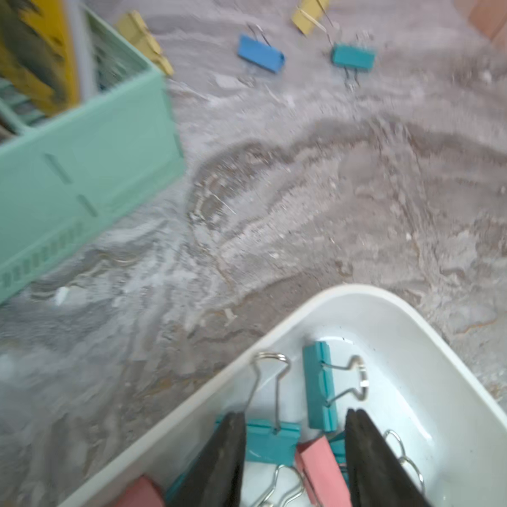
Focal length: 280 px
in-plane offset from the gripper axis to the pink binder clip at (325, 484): 1.8 centimetres right; 9.1 centimetres down
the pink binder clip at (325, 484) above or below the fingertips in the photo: below
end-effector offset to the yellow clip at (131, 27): 14.6 centimetres left; 14.7 centimetres up; 25.2 centimetres forward
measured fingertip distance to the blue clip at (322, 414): 8.9 centimetres
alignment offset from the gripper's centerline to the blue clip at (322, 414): 1.7 centimetres right; 7.0 centimetres down
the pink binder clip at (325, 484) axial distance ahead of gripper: 2.7 centimetres
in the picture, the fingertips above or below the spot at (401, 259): below
